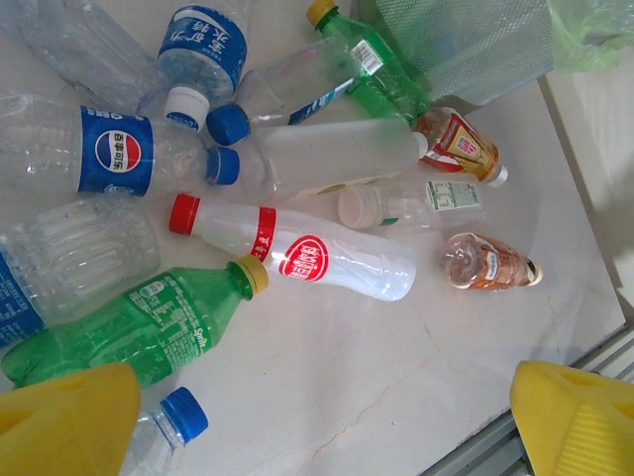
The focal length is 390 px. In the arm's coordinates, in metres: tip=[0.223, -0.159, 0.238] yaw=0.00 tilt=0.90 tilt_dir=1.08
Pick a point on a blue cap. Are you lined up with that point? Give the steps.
Blue cap: pixel (181, 407)
Spot straight below the gripper: (177, 372)
Error right in the image ≈ 0.006 m
Error up in the image ≈ -0.021 m
Image right, in the arm's axes = (cos(yaw), sin(yaw)) = (cos(0.00), sin(0.00)) = (1.000, 0.000)
Image up, in the arm's axes = (-sin(yaw), cos(yaw)) = (0.000, 1.000)
Move = error right · image right + error up · image up = 0.006 · (1.000, 0.000) + (-0.021) · (0.000, 1.000) = (0.006, -0.021) m
New position = tip + move = (0.223, -0.159) + (0.006, -0.021) = (0.229, -0.180) m
Distance to move = √(0.006² + (-0.021)²) = 0.022 m
Lined up (within 0.02 m)? 0.022 ≥ 0.02, so no
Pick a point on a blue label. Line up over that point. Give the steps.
Blue label: pixel (117, 143)
Spot straight below the gripper: (177, 372)
Error right in the image ≈ -0.052 m
Error up in the image ≈ 0.137 m
Image right, in the arm's axes = (cos(yaw), sin(yaw)) = (cos(0.00), sin(0.00)) = (1.000, 0.000)
Image up, in the arm's axes = (-sin(yaw), cos(yaw)) = (0.000, 1.000)
Move = error right · image right + error up · image up = -0.052 · (1.000, 0.000) + 0.137 · (0.000, 1.000) = (-0.052, 0.137) m
New position = tip + move = (0.223, -0.159) + (-0.052, 0.137) = (0.171, -0.022) m
Distance to move = √((-0.052)² + 0.137²) = 0.147 m
Already lined up (within 0.02 m)? 0.147 ≥ 0.02, so no
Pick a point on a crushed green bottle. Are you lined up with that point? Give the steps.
Crushed green bottle: pixel (165, 321)
Spot straight below the gripper: (177, 372)
Error right in the image ≈ -0.012 m
Error up in the image ≈ 0.029 m
Image right, in the arm's axes = (cos(yaw), sin(yaw)) = (cos(0.00), sin(0.00)) = (1.000, 0.000)
Image up, in the arm's axes = (-sin(yaw), cos(yaw)) = (0.000, 1.000)
Move = error right · image right + error up · image up = -0.012 · (1.000, 0.000) + 0.029 · (0.000, 1.000) = (-0.012, 0.029) m
New position = tip + move = (0.223, -0.159) + (-0.012, 0.029) = (0.211, -0.130) m
Distance to move = √((-0.012)² + 0.029²) = 0.031 m
Lined up (within 0.02 m)? 0.031 ≥ 0.02, so no
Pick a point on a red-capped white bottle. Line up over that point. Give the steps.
Red-capped white bottle: pixel (298, 245)
Spot straight below the gripper: (177, 372)
Error right in the image ≈ 0.080 m
Error up in the image ≈ 0.091 m
Image right, in the arm's axes = (cos(yaw), sin(yaw)) = (cos(0.00), sin(0.00)) = (1.000, 0.000)
Image up, in the arm's axes = (-sin(yaw), cos(yaw)) = (0.000, 1.000)
Move = error right · image right + error up · image up = 0.080 · (1.000, 0.000) + 0.091 · (0.000, 1.000) = (0.080, 0.091) m
New position = tip + move = (0.223, -0.159) + (0.080, 0.091) = (0.303, -0.068) m
Distance to move = √(0.080² + 0.091²) = 0.121 m
Already lined up (within 0.02 m)? 0.121 ≥ 0.02, so no
